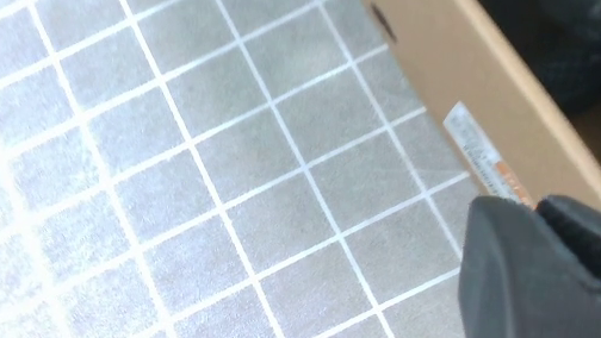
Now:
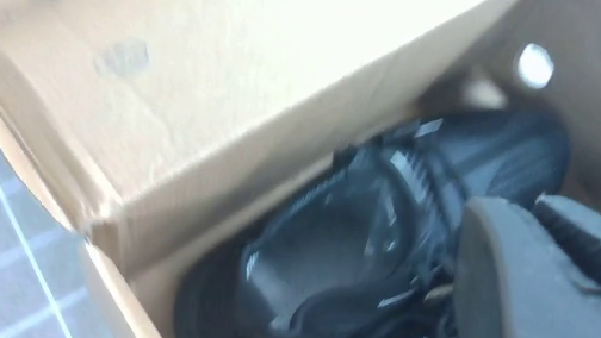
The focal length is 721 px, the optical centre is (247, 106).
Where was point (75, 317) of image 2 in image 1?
[339, 11]
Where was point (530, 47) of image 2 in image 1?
out of view
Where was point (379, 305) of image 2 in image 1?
out of view
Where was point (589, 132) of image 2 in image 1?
out of view
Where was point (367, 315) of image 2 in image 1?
out of view
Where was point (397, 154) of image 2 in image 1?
out of view
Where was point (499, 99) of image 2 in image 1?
out of view
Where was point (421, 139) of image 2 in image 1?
out of view
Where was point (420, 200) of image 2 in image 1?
out of view
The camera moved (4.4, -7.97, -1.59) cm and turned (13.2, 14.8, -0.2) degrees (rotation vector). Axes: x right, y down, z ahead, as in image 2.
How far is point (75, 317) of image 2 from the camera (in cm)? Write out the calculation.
Same point in image 1: (339, 11)
Lens distortion: small
Without the rotation = (339, 11) rotated by (-13.2, -14.8, 0.2) degrees = (151, 179)
Parallax in y = 179 - 317 = -138 px
Pixels from centre = 179 - 106 = 73 px
Depth = (focal length * move down - pixels from centre * move ahead) / parallax = (721 * (-7.97) - 73 * (-1.59)) / (-138) = (-5746.37 - (-116.07)) / (-138) = -5630.3 / (-138) = 40.8 cm
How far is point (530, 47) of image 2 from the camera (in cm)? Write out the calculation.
Same point in image 1: out of view, so can't triangulate
Estimated depth ≈ 46.6 cm
